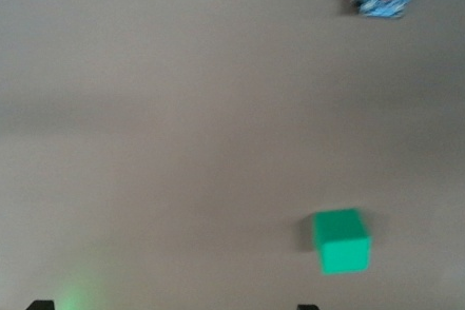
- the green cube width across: 5.7 cm
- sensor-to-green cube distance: 43.3 cm
